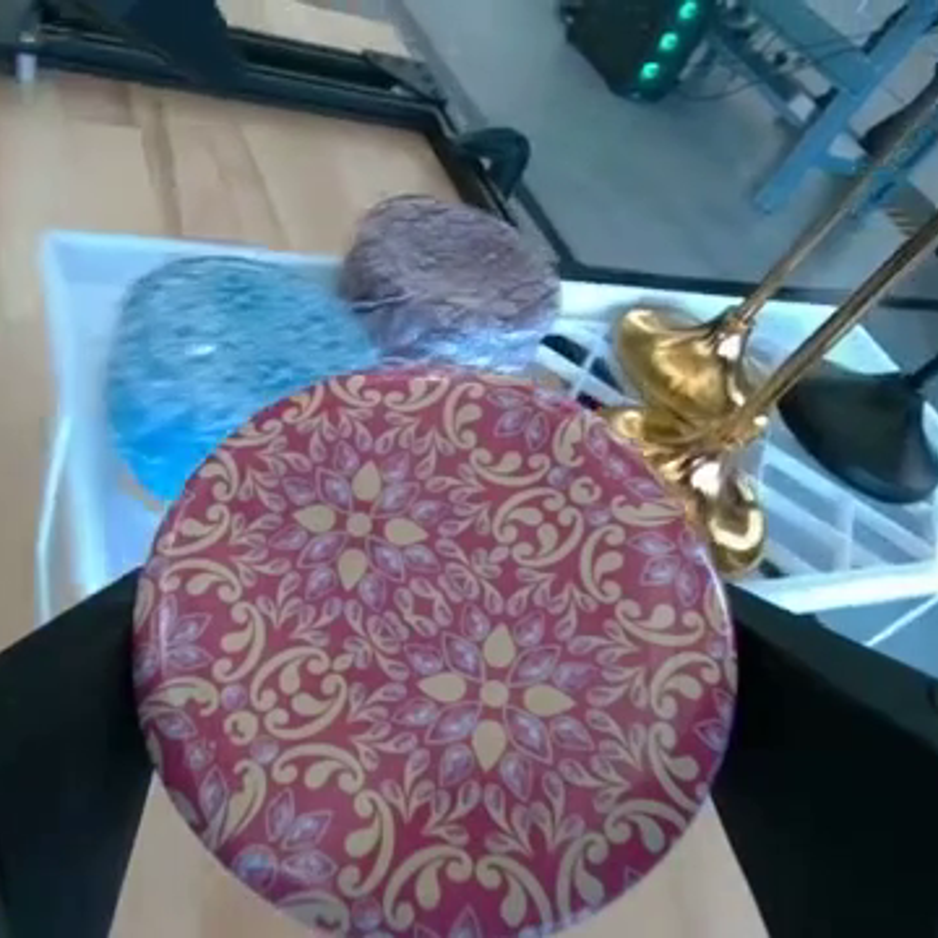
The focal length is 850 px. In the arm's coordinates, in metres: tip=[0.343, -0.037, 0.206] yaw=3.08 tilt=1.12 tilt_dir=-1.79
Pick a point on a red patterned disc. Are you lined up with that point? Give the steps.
Red patterned disc: at (436, 637)
Spot straight below the gripper: (430, 610)
Offset right in the image ≈ -0.008 m
Offset up in the image ≈ -0.016 m
Image right, in the arm's axes = (cos(yaw), sin(yaw)) = (cos(3.08), sin(3.08)) = (-0.998, 0.062)
Image up, in the arm's axes = (-sin(yaw), cos(yaw)) = (-0.062, -0.998)
Move = offset right × image right + offset up × image up = -0.008 × (-0.998, 0.062) + (-0.016) × (-0.062, -0.998) = (0.009, 0.015) m
Goal = tip + move = (0.343, -0.037) + (0.009, 0.015) = (0.352, -0.022) m
Distance to move = √(0.009² + 0.015²) = 0.017 m
Lined up (within 0.02 m)? 0.017 < 0.02, so yes
